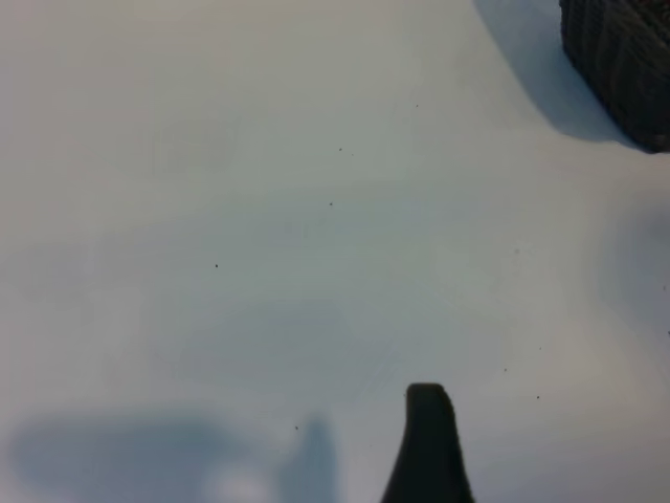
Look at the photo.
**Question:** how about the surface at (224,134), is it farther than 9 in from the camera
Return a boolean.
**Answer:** True

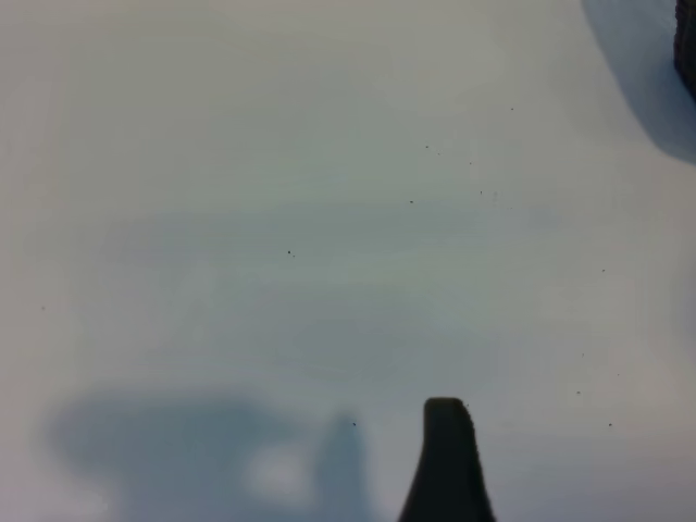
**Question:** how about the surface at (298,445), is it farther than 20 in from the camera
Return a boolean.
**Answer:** False

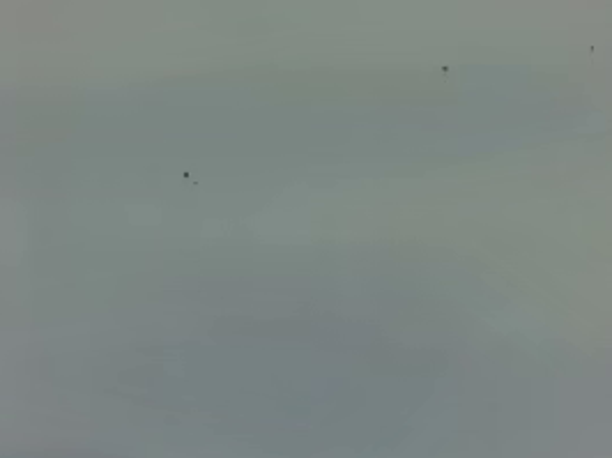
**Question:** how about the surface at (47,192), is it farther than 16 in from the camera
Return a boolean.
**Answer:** False

